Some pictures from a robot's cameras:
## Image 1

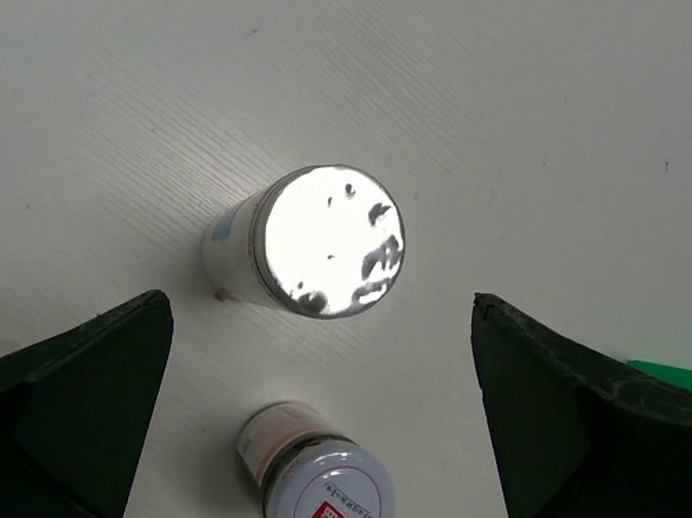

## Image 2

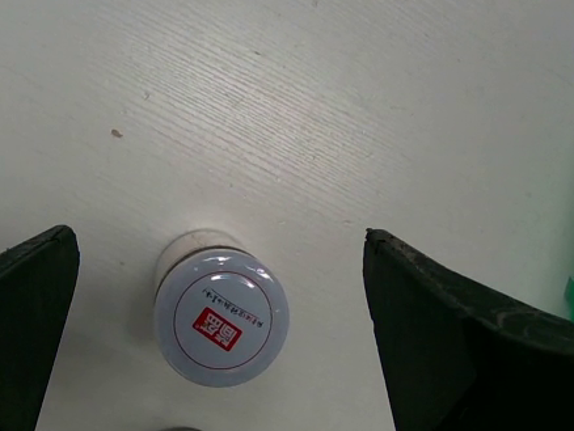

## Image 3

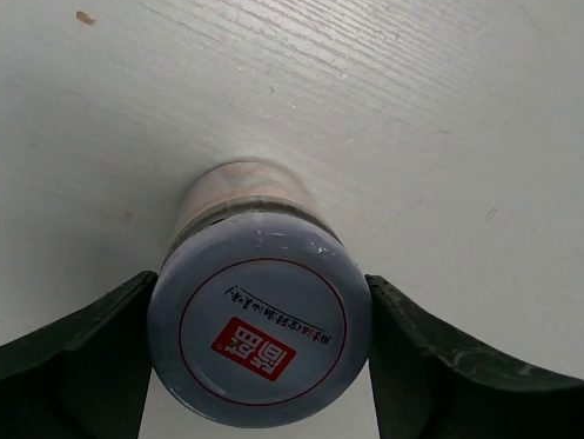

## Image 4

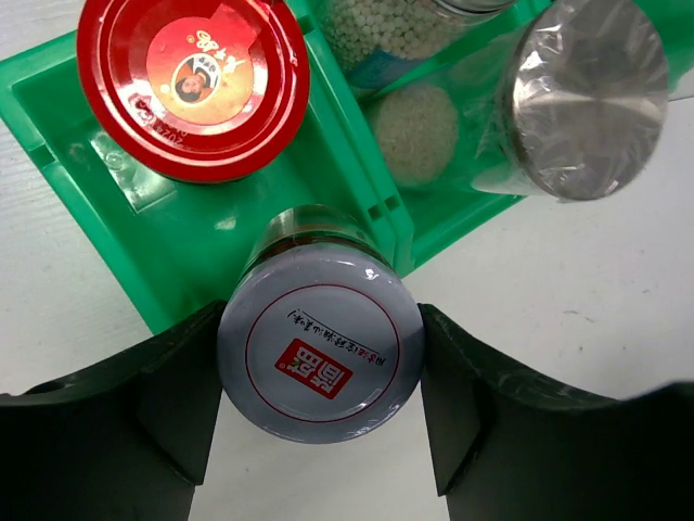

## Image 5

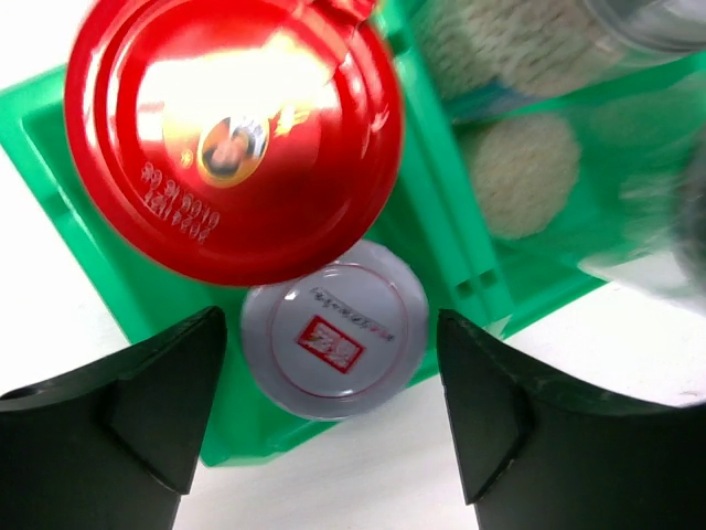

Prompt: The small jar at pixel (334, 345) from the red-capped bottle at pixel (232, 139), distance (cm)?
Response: around 7.0 cm

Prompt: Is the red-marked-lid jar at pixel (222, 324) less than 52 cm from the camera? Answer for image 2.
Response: yes

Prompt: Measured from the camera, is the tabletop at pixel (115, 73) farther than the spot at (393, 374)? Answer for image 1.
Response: no

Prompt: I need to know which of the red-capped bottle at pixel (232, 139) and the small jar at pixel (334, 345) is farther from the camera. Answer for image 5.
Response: the small jar

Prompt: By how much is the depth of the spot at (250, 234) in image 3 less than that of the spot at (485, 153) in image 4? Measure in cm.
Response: 4.4 cm

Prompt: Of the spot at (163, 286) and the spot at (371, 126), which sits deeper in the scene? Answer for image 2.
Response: the spot at (371, 126)

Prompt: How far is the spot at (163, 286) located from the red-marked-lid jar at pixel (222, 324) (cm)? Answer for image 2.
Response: around 3.1 cm

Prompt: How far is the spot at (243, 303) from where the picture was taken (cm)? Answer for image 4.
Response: around 11.3 cm

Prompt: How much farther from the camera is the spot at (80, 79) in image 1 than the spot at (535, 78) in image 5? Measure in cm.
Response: 17.8 cm

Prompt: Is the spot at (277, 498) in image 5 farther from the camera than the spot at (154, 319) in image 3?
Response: yes

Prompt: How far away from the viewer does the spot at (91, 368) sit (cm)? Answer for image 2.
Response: around 31.0 cm

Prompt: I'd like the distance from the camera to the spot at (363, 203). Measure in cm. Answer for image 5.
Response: around 9.3 cm

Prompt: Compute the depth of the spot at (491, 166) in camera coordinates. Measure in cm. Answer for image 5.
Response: around 19.6 cm

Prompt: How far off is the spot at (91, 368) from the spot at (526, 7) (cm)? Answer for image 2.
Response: around 37.8 cm

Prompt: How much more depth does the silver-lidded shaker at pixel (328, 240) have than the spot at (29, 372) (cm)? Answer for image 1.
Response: around 11.1 cm

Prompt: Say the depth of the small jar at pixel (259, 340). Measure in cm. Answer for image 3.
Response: around 12.1 cm

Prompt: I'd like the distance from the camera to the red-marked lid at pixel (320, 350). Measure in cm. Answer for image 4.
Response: around 11.7 cm

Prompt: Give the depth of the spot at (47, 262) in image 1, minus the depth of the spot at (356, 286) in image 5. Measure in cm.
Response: 16.2 cm

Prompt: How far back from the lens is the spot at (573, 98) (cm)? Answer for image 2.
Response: around 38.0 cm

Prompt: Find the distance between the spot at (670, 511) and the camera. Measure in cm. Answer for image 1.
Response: around 6.3 cm

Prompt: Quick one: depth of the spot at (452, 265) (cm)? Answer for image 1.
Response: around 39.3 cm

